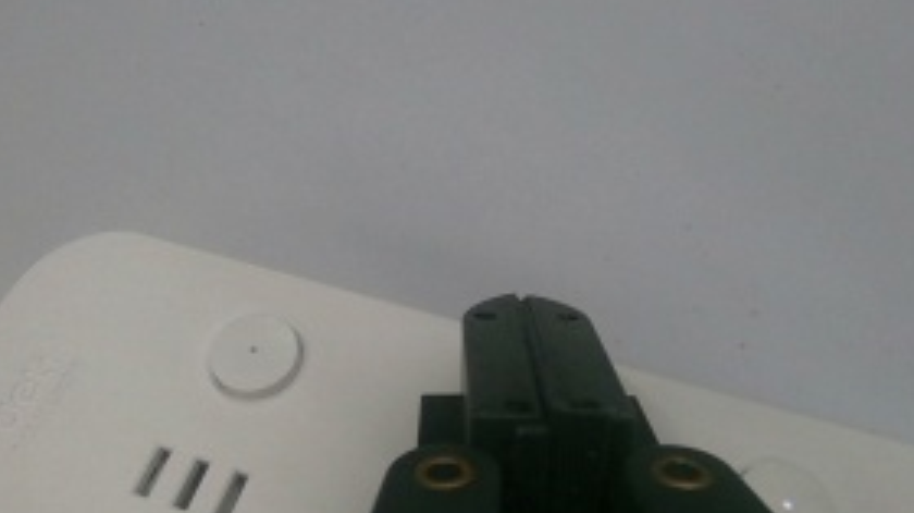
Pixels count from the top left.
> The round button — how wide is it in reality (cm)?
1.5
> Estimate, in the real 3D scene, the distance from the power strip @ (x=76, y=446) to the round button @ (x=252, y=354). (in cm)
2.9
